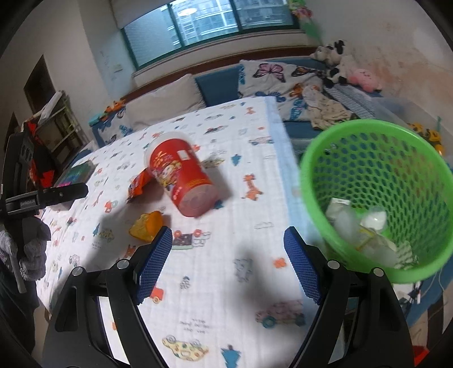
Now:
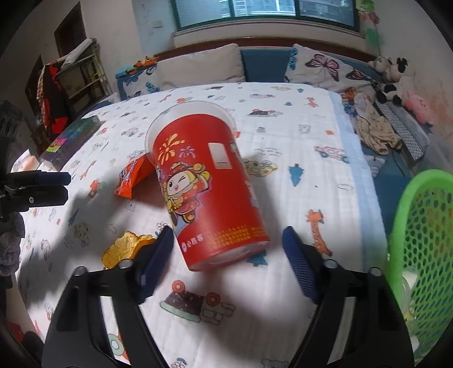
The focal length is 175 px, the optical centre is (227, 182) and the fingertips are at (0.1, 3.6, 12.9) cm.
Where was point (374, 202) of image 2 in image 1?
[292, 159]
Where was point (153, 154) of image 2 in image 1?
[150, 166]
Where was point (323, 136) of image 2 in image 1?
[255, 132]
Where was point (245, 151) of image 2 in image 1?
[204, 156]
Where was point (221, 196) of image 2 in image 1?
[186, 169]
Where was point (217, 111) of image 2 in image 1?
[180, 136]
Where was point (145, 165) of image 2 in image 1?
[146, 175]
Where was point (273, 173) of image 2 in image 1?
[222, 163]
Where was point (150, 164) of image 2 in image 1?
[149, 174]
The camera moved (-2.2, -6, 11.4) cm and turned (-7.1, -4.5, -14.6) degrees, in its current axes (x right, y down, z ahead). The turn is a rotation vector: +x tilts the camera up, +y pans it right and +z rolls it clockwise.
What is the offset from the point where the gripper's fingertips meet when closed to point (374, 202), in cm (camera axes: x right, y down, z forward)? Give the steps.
In image 1: (292, 159)
Lens distortion: too large to triangulate
Estimated depth ≈ 13.5 cm
Right of the camera ≈ 15.5 cm
Down from the camera ≈ 2.1 cm
Offset = (right, down, depth) − fingertips = (15.5, 2.1, 13.5) − (0.1, 3.6, 12.9) = (15.4, -1.5, 0.6) cm
Is that point where the fingertips would close? no
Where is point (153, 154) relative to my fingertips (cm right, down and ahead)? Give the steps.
In image 1: (150, 166)
Lens distortion: too large to triangulate
Estimated depth ≈ 13.9 cm
Right of the camera ≈ -6.4 cm
Down from the camera ≈ -2.4 cm
Offset = (right, down, depth) − fingertips = (-6.4, -2.4, 13.9) − (0.1, 3.6, 12.9) = (-6.5, -6.0, 1.0) cm
Is that point where the fingertips would close? no
